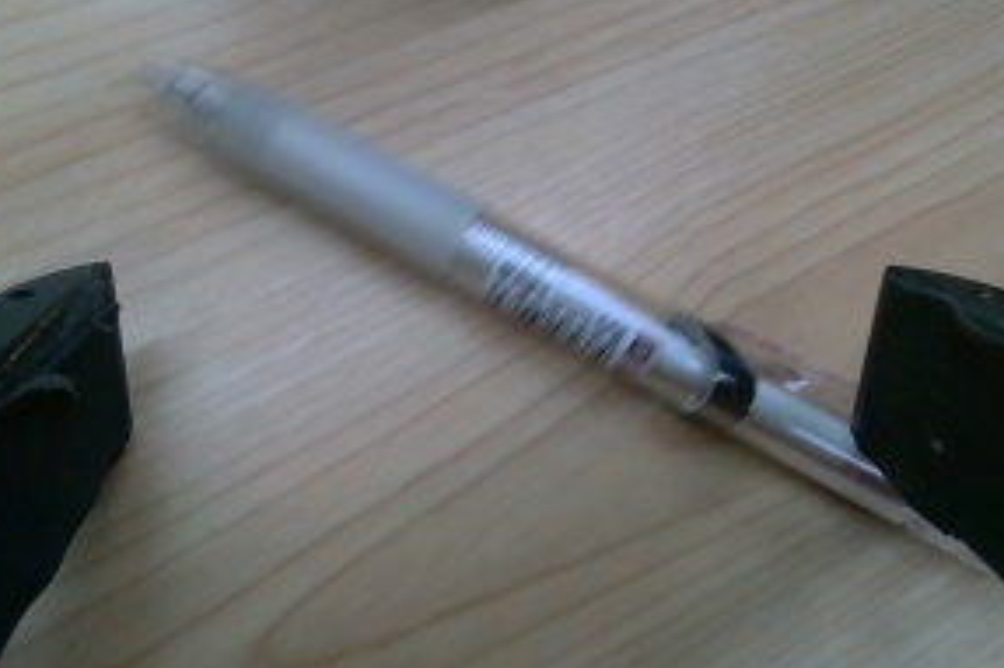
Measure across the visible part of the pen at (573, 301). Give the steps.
Real span ≈ 1.1 cm
Opposite edges: (552, 342), (589, 274)
Span in the image = √((589 − 552)² + (342 − 274)²) = 77 px
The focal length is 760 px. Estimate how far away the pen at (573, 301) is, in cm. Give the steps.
Distance = focal length × real span ÷ span in the image = 760 × 1.1 ÷ 77 = 10.9 cm
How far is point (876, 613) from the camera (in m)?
0.100
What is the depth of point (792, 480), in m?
0.106
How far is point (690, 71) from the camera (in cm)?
13.1
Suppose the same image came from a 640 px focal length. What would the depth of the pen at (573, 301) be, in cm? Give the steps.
Distance = focal length × real span ÷ span in the image = 640 × 1.1 ÷ 77 = 9.1 cm
